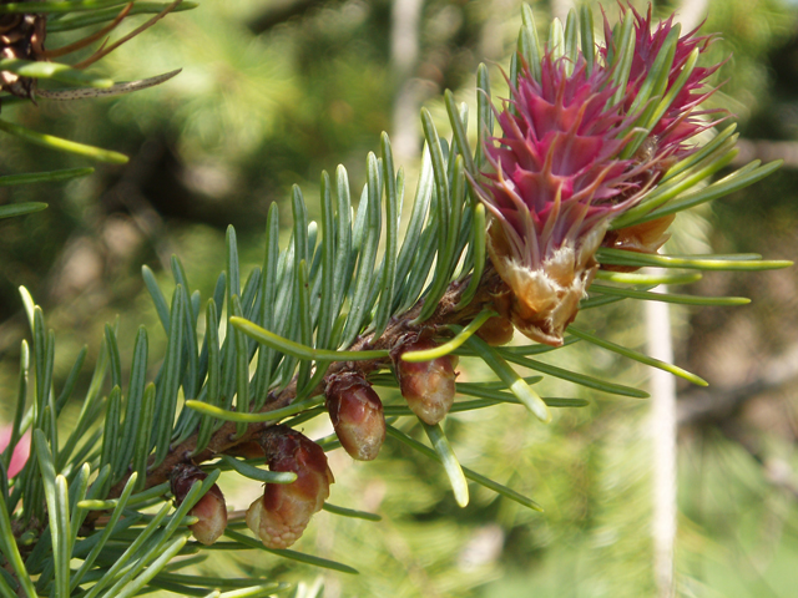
**Question:** Give the depth of point x=152, y=470 relative to the camera.
[a] 5.3 cm [b] 15.1 cm [c] 8.9 cm [d] 25.6 cm
**Answer:** c

**Question:** What's the camera depth reading for the brown twig located at x=288, y=394?
[a] 8.8 cm [b] 4.5 cm [c] 6.3 cm
**Answer:** a

**Question:** Does the gap between the lens and the small brown cone bud located at x=293, y=496 exceed 20 cm?
[a] Yes [b] No
**Answer:** b

**Question:** how far away is point x=430, y=381 from the camera in this shot
[a] 8.0 cm [b] 5.6 cm [c] 3.9 cm [d] 11.5 cm
**Answer:** a

**Question:** The small brown cone bud located at x=293, y=496 from the brown twig located at x=288, y=394, distance in cm?
**Answer:** 1.1 cm

**Question:** Check whether the distance from the camera to point x=24, y=508 is below 5 cm.
[a] No [b] Yes
**Answer:** a

